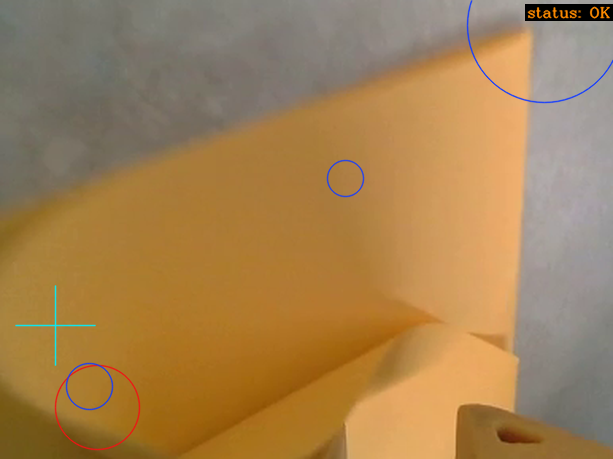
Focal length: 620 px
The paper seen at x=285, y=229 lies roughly 4cm from the fingertips.
